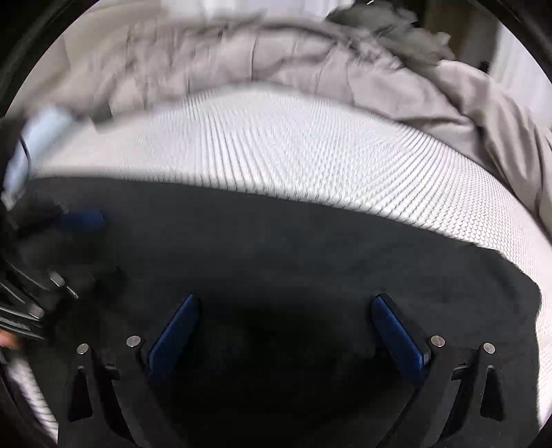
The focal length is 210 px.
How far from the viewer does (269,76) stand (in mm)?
427

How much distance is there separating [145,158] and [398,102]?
1.612ft

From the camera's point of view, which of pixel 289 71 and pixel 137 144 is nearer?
pixel 137 144

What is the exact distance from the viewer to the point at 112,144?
0.286m

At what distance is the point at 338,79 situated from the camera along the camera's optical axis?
36.9 cm

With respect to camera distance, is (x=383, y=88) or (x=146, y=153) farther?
(x=383, y=88)

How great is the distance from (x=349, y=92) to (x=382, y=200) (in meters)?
0.328

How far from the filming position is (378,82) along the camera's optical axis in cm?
34.3

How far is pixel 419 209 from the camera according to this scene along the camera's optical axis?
200 mm

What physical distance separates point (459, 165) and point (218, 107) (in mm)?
474

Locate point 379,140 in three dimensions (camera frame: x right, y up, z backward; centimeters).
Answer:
(15.0, 15.6, -28.7)

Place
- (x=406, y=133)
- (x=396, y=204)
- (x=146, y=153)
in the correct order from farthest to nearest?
(x=406, y=133) > (x=146, y=153) > (x=396, y=204)

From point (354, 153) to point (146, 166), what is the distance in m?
0.277

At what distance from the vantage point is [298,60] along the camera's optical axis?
40.6cm

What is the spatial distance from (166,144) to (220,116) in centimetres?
11.5

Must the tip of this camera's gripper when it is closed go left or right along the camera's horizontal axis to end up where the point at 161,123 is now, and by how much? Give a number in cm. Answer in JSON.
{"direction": "left", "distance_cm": 23.9}

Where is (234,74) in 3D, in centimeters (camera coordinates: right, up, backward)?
(-12.7, 41.9, -41.4)

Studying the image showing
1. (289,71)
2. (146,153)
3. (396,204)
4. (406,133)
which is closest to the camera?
(396,204)

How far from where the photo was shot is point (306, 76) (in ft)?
1.297

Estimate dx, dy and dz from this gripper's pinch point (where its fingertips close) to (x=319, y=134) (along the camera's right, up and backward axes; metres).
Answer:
(0.050, 0.188, -0.152)

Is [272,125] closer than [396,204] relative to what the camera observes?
No

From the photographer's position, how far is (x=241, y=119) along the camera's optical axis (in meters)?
0.309

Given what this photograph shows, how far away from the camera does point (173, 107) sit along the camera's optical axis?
0.378 m

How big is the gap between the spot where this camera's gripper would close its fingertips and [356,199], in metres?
0.128

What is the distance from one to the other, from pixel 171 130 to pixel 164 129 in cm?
2.2

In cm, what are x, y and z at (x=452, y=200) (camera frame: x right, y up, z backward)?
(22.4, 5.2, -21.6)
